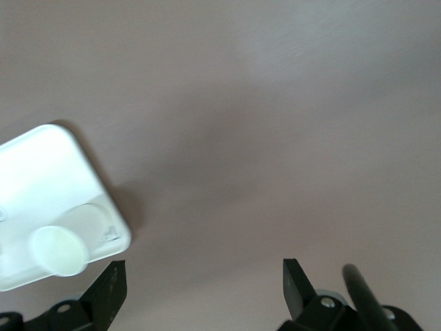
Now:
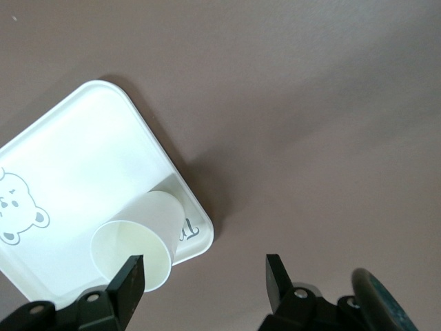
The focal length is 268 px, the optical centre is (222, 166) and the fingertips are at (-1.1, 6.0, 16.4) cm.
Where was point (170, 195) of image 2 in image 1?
[99, 208]
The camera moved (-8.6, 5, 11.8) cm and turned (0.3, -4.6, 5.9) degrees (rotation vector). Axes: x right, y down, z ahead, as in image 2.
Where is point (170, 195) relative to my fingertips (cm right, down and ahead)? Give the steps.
In image 1: (99, 208)
Lens distortion: small
Without the rotation = (99, 208) rotated by (-0.3, 4.6, -5.9) degrees = (129, 219)
Shift in x = 129 - 170 = -41 px
Pixels from centre = 129 - 222 = -93 px
Depth = (focal length * move right - pixels from centre * move ahead) / shift = (268 * (-8.6) - (-93) * 11.8) / (-41) = (-2304.8 - (-1097.4)) / (-41) = -1207.4 / (-41) = 29.4 cm
Right of the camera = (x - centre x) * depth / focal length = (170 - 222) * 29.4 / 268 = -5.7 cm
Down from the camera = (y - centre y) * depth / focal length = (195 - 166) * 29.4 / 268 = 3.2 cm
Offset = (right, down, depth) - fingertips = (-5.7, 3.2, 29.4) - (-1.1, 6.0, 16.4) = (-4.6, -2.8, 13.0) cm
Would closing now pinch that exact spot? no
